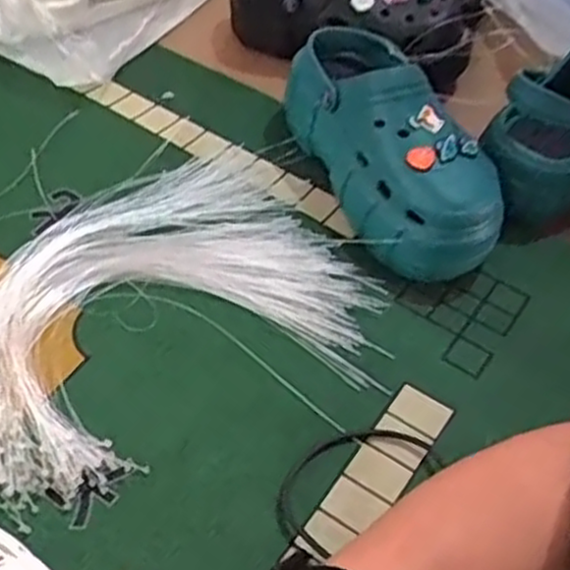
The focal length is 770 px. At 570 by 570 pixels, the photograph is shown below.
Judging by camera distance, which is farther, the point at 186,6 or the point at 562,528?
the point at 186,6

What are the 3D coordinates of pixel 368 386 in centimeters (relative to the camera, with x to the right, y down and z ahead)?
(6.2, 7.6, 57.4)

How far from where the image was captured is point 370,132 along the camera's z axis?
2.072 ft

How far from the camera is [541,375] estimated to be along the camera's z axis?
24.67 inches

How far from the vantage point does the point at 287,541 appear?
48.6cm

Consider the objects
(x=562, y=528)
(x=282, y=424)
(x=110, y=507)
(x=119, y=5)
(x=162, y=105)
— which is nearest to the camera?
(x=562, y=528)

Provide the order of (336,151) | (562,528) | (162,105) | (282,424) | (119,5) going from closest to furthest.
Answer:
(562,528) → (282,424) → (336,151) → (162,105) → (119,5)

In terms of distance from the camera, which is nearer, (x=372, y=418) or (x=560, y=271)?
(x=372, y=418)

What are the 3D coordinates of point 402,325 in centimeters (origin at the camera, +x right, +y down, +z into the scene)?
(9.1, 3.3, 60.9)

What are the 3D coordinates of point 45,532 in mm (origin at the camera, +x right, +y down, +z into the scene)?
(-154, 159, 480)

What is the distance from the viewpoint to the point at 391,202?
0.624 m

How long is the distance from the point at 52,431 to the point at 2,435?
33 millimetres

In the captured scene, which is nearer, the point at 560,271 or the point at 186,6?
the point at 560,271

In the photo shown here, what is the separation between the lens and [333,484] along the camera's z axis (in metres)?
0.519

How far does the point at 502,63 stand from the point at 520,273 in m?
0.258

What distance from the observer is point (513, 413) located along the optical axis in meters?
0.585

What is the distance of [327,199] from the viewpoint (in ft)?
2.264

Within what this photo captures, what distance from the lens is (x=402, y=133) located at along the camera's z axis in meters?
0.622

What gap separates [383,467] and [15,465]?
250 mm

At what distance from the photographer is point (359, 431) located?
54.7cm

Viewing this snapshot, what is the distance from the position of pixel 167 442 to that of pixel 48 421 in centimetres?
8.2

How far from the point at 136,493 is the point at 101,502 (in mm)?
23

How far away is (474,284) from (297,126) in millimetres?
220
